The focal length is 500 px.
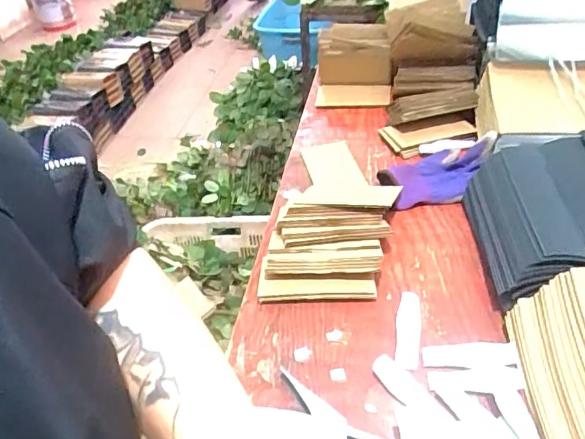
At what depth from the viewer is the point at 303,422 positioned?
466 mm

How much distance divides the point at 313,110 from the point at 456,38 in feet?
1.00

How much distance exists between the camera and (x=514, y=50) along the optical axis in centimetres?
87.4

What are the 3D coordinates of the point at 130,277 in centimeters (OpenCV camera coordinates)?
(-10.1, 3.6, 31.0)

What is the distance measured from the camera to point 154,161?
244.3cm

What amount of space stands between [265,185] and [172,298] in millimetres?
1489

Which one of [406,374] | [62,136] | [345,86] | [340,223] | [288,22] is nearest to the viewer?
[62,136]

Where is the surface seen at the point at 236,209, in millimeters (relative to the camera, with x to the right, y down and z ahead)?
(-195, -36, 1747)

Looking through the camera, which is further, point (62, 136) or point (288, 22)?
point (288, 22)

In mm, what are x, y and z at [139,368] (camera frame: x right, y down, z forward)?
(-86, 84, 281)

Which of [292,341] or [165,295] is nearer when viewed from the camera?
[165,295]

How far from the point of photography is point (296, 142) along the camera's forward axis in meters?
0.92

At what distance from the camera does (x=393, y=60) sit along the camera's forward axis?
0.98m

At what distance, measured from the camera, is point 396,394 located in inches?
19.70

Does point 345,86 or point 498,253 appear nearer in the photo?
point 498,253

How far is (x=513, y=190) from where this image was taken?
0.63 metres

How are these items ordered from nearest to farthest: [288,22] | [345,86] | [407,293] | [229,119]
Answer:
[407,293] < [345,86] < [229,119] < [288,22]

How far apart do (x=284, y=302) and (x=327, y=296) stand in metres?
0.05

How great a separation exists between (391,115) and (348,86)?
176mm

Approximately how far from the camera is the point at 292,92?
2055 millimetres

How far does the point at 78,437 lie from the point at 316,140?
2.444 feet

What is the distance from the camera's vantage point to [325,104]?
1006 millimetres

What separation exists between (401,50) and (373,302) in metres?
0.57
